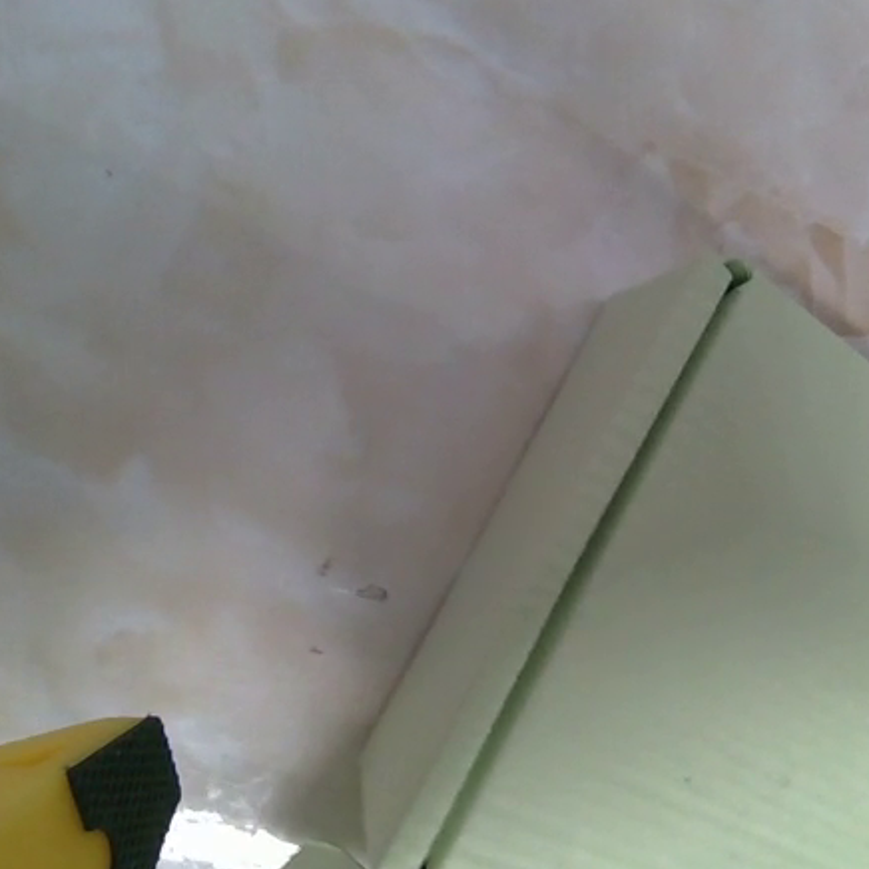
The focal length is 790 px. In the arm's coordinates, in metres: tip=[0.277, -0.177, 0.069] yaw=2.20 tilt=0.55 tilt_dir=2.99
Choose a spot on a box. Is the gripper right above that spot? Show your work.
Box: at (748, 584)
Spot straight below the gripper: (506, 711)
Offset right in the image ≈ 0.039 m
Offset up in the image ≈ 0.015 m
Image right, in the arm's axes = (cos(yaw), sin(yaw)) = (cos(2.20), sin(2.20)) = (-0.589, 0.808)
Image up, in the arm's axes = (-sin(yaw), cos(yaw)) = (-0.808, -0.589)
Move = offset right × image right + offset up × image up = 0.039 × (-0.589, 0.808) + 0.015 × (-0.808, -0.589) = (-0.035, 0.023) m
New position = tip + move = (0.277, -0.177) + (-0.035, 0.023) = (0.242, -0.154) m
Distance to move = √((-0.035)² + 0.023²) = 0.042 m
Lined up (within 0.02 m)? 0.042 ≥ 0.02, so no
